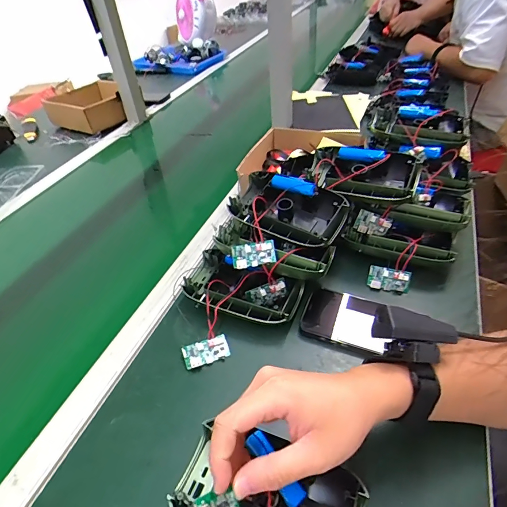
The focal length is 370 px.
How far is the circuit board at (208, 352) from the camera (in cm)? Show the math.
Edges: (183, 359), (228, 345)
True size: about 5.9 cm
Size in pixels = sqrt((228 - 183)^2 + (359 - 345)^2) = 47 px
Distance from the camera = focal length * true size / size in pixels = 370 * 5.9 / 47 = 46.4 cm
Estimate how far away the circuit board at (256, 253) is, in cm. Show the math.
Edges: (231, 257), (275, 250)
True size: about 5.7 cm
Size in pixels = sqrt((275 - 231)^2 + (257 - 250)^2) = 45 px
Distance from the camera = focal length * true size / size in pixels = 370 * 5.7 / 45 = 46.9 cm
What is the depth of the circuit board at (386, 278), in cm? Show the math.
Edges: (367, 276), (409, 284)
True size: about 6.1 cm
Size in pixels = sqrt((409 - 367)^2 + (284 - 276)^2) = 43 px
Distance from the camera = focal length * true size / size in pixels = 370 * 6.1 / 43 = 52.5 cm
